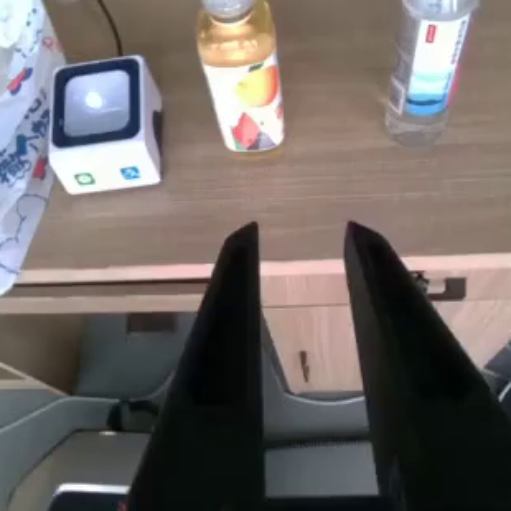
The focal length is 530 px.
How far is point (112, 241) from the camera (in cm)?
49.8
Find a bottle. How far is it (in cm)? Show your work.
Pixel: (236, 30)
Edges: (203, 66), (275, 57)
Size in pixels = √((275 - 203)² + (66 - 57)²) = 73 px
Actual size ≈ 5.7 cm
Distance from the camera = focal length · actual size / size in pixels = 530 · 5.7 / 73 = 41.4 cm
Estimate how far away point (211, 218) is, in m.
0.494
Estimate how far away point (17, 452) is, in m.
1.148
